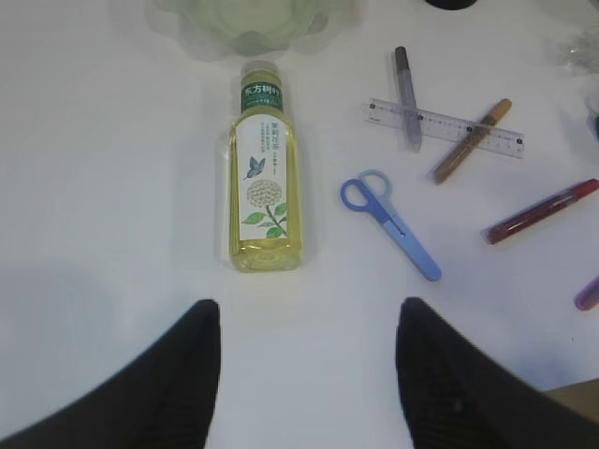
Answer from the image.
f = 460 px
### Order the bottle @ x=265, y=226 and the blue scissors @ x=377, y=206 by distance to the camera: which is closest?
Going with the bottle.

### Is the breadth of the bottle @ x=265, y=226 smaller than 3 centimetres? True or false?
False.

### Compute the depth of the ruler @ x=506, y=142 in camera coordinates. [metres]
Maybe 0.465 metres.

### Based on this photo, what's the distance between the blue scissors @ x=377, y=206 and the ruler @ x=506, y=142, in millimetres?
Around 151 millimetres.

